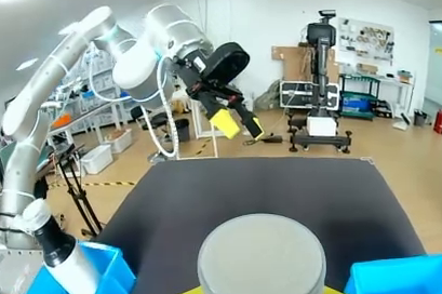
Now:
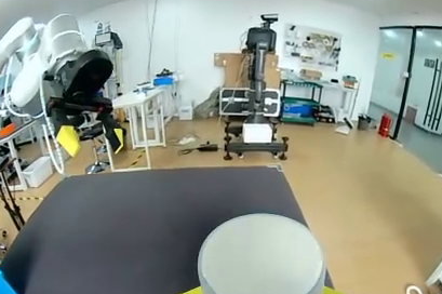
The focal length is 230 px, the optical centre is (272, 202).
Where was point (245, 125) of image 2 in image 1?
[310, 119]
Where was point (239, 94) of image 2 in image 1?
[299, 87]
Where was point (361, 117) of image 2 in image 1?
[417, 113]
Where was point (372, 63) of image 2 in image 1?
[424, 58]
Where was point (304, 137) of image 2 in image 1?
[363, 132]
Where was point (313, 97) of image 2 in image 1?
[371, 92]
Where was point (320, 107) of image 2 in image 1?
[377, 102]
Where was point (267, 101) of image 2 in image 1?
[329, 95]
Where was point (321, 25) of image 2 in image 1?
[374, 19]
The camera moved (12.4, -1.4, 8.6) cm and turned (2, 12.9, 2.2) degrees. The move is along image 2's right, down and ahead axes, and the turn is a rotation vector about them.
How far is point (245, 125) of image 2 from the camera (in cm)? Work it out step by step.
Same point in image 1: (310, 119)
Lens distortion: too large to triangulate
Depth ≈ 232.0 cm
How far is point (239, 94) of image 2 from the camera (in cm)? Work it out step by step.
Same point in image 1: (299, 87)
Lens distortion: too large to triangulate
Depth ≈ 322.2 cm
